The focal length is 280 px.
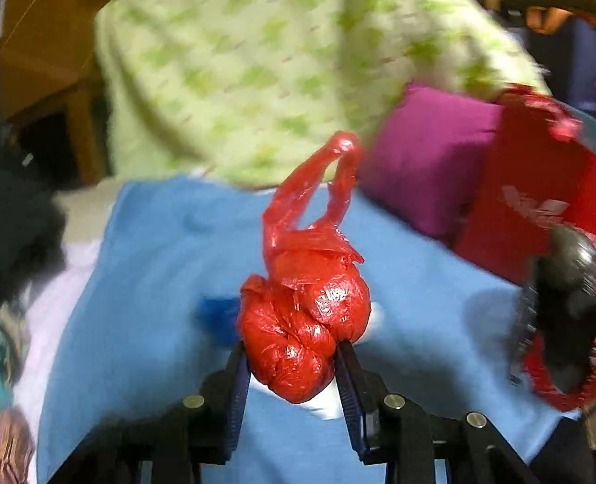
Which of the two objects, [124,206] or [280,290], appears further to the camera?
[124,206]

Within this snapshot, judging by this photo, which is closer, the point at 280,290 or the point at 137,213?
the point at 280,290

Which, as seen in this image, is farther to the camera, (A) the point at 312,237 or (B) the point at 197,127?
(B) the point at 197,127

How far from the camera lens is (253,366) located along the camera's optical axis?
0.113 meters

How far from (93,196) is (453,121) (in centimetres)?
95.8

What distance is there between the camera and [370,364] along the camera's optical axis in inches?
12.43

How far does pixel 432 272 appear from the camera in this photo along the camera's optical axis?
0.471 m

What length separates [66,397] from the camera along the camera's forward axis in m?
0.240

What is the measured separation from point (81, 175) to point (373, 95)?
1.013 meters

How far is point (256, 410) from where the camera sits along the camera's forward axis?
0.878ft

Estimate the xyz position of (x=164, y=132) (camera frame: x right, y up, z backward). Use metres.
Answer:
(-0.451, 0.390, -0.845)

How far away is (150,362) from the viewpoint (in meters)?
0.311

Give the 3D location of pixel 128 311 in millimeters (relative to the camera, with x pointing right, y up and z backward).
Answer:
(-275, -105, -386)

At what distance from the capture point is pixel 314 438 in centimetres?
23.9

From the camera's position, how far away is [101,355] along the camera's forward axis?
1.014 feet

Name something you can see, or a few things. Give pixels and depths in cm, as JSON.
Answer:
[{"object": "magenta cushion", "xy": [428, 164], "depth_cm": 53.7}, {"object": "green patterned quilt", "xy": [254, 63], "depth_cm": 84.4}, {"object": "knotted red plastic trash bag", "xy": [304, 325], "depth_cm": 11.4}, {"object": "light blue blanket", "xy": [162, 256], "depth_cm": 51.5}]

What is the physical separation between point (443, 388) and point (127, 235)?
0.656 m

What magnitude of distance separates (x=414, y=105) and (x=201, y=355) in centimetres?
73.3
